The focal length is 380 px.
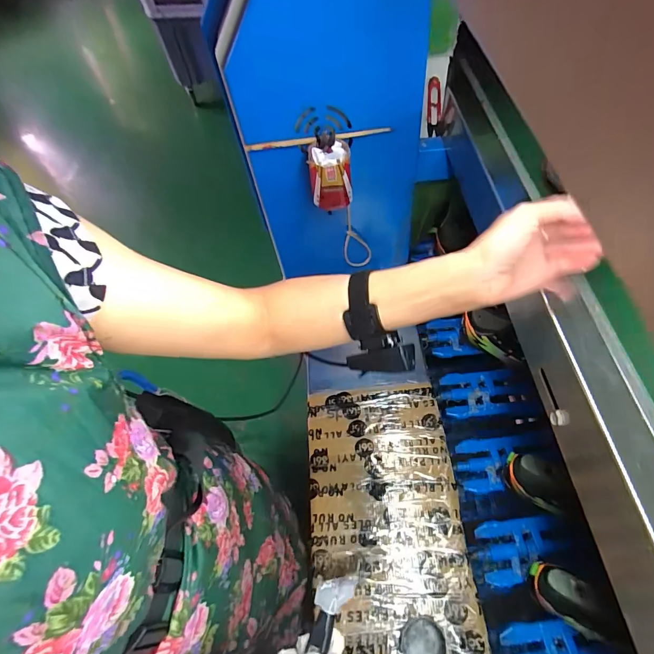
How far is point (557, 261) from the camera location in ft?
1.173

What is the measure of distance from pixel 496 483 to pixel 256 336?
1.683ft

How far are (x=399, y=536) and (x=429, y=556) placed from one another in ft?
0.174

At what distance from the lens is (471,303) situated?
341 millimetres

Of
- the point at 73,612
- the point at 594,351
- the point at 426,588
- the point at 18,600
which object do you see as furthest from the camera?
the point at 426,588

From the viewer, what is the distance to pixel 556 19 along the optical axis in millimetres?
509

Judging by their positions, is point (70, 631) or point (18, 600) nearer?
point (18, 600)

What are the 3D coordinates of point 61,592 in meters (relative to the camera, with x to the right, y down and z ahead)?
(-0.130, 0.134, 0.202)

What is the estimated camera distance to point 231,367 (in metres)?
1.362

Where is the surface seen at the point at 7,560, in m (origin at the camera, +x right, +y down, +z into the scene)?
(-0.139, 0.104, 0.182)

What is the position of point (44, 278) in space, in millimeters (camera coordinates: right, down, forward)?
(-134, -22, 206)

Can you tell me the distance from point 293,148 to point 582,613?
0.786m

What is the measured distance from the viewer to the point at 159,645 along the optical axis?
1.061 ft

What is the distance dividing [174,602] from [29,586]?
0.190m

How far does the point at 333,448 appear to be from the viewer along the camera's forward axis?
67.1 cm

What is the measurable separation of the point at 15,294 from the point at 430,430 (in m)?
0.608

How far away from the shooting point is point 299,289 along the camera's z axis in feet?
1.325

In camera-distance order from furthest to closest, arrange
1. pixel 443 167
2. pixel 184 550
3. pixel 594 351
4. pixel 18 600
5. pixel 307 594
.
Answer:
pixel 443 167, pixel 307 594, pixel 184 550, pixel 594 351, pixel 18 600

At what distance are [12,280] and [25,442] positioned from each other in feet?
0.252

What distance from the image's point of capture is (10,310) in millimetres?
194

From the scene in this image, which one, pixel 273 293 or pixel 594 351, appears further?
pixel 273 293

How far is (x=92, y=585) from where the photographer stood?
0.715ft

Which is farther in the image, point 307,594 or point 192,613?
point 307,594
